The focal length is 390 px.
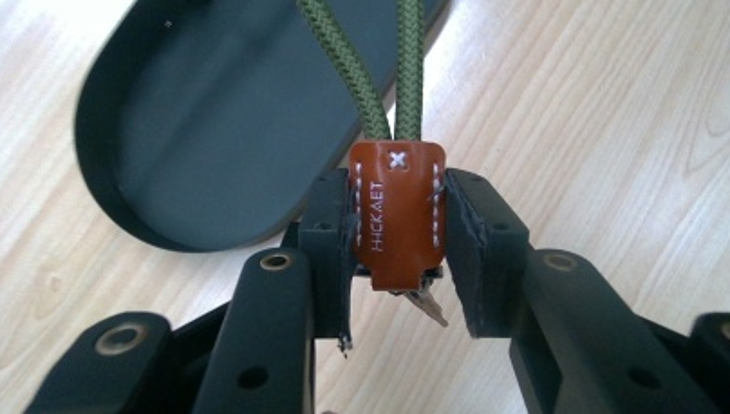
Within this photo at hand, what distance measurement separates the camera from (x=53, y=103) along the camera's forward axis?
26.8cm

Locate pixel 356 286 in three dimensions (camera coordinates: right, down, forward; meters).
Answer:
(-0.005, 0.049, 0.243)

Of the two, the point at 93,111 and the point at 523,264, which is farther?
the point at 93,111

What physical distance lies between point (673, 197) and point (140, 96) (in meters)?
0.347

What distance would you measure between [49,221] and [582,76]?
358mm

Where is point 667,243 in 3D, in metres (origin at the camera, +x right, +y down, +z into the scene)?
(0.184, 0.022, 0.232)

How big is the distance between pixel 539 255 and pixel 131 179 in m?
0.263

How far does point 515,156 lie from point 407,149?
176mm

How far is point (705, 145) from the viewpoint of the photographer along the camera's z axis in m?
0.236

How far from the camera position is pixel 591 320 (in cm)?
6.0

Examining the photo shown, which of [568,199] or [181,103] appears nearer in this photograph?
[568,199]

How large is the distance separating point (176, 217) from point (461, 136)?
0.190 meters

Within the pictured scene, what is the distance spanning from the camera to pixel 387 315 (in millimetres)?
240

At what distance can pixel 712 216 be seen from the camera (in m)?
0.232

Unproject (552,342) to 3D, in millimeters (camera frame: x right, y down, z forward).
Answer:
(30, 22, 62)

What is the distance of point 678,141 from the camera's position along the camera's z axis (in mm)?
237

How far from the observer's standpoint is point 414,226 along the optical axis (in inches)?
3.64

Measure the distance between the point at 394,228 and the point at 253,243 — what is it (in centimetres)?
16.7

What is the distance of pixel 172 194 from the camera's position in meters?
0.257

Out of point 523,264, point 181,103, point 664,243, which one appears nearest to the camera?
point 523,264

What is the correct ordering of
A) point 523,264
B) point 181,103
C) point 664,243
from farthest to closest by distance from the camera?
point 181,103 → point 664,243 → point 523,264

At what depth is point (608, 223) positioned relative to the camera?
23.6cm

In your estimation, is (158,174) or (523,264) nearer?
(523,264)
